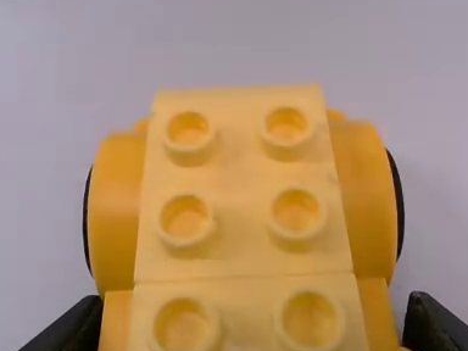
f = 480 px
My camera shows the car at (249, 216); should I move up or down in this frame to point straight at it?
A) down
B) up
Answer:
B
how much left or right till im lined up with the car at (249, 216)
Answer in millimeters.
Answer:
left: 1 millimetre
